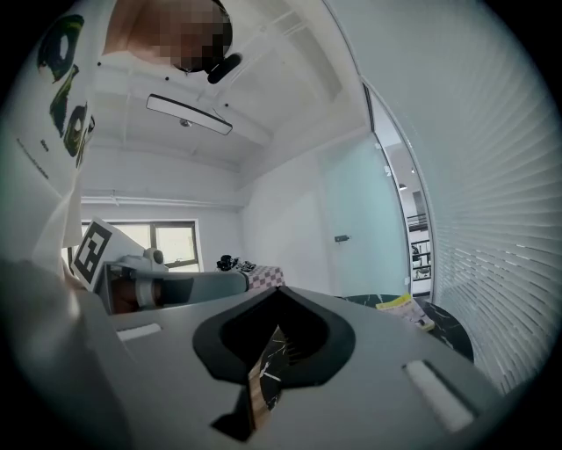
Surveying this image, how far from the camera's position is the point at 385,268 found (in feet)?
4.512

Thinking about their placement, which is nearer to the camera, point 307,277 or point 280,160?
point 307,277

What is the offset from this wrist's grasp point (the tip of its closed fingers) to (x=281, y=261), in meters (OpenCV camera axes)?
(0.007, 0.713, 2.339)

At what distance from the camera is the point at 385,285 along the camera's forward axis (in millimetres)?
1347

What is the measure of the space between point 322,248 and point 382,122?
1942 millimetres

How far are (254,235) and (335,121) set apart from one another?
2723 mm

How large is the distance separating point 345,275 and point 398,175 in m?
1.618

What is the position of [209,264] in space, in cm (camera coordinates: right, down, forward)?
(-157.1, 95.7, 260.1)

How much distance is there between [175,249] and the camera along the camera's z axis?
2279mm

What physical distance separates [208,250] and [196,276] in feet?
10.000

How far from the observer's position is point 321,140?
1951mm

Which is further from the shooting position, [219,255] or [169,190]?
[219,255]

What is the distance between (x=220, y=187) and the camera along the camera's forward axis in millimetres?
2882

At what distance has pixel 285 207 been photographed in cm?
239.0

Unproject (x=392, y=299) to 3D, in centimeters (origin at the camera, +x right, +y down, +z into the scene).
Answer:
(60.1, 42.5, 53.0)

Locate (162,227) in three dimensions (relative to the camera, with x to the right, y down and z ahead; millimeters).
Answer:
(-2385, 121, 2109)

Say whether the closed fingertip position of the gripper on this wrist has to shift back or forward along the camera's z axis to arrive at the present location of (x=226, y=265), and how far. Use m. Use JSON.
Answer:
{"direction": "forward", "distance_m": 1.532}

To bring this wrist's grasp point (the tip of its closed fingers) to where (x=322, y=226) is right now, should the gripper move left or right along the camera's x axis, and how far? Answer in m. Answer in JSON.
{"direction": "right", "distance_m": 0.628}

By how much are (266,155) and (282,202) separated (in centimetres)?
122.0

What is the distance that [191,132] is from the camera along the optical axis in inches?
76.53

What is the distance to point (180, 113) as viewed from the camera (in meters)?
1.116

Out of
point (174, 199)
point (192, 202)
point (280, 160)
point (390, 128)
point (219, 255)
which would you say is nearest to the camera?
point (390, 128)

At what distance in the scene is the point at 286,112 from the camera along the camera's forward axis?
7.175ft

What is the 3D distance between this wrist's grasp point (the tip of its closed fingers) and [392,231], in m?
1.852

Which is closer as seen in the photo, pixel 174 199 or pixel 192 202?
pixel 174 199

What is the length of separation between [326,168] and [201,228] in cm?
271.8

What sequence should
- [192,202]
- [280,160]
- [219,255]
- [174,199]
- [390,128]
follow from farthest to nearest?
[219,255] > [280,160] > [192,202] > [174,199] > [390,128]
